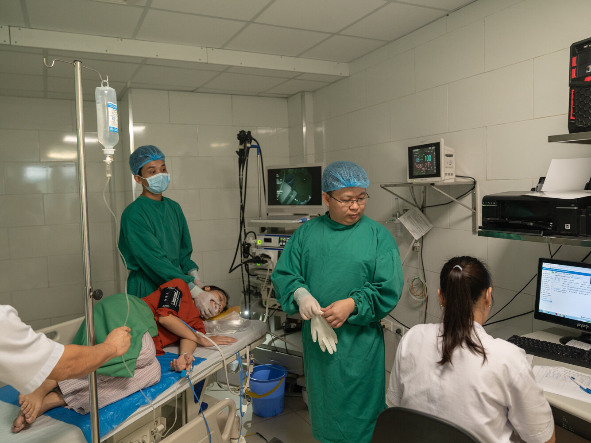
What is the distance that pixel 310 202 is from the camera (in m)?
3.43

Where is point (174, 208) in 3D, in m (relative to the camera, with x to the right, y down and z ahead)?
(-0.78, -0.09, 2.74)

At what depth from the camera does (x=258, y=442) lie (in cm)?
253

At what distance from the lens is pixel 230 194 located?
4129 millimetres

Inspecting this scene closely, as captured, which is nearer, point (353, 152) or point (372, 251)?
point (372, 251)

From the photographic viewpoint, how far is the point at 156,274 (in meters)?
2.44

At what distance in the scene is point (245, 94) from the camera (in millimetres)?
4133

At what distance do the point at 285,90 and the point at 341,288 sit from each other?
257 cm

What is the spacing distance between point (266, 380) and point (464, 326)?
1857 millimetres

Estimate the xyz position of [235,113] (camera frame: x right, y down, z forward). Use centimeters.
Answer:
(-58, -105, 412)

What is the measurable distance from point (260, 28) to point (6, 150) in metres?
2.54

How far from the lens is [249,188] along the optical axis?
167 inches

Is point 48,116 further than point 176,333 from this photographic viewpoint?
Yes

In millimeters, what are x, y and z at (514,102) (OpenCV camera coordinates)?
(1152, -625, 2179)

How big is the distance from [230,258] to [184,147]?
1.15 metres

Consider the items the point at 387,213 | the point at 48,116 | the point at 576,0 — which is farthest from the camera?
the point at 48,116

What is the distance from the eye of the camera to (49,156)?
3.82 m

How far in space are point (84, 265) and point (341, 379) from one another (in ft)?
3.85

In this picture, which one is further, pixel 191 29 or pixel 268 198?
pixel 268 198

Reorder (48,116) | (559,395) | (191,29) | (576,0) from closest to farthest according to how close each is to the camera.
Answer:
1. (559,395)
2. (576,0)
3. (191,29)
4. (48,116)

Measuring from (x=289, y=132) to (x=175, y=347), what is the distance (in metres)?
2.71

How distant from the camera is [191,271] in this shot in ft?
9.22

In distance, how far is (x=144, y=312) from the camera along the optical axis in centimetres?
203
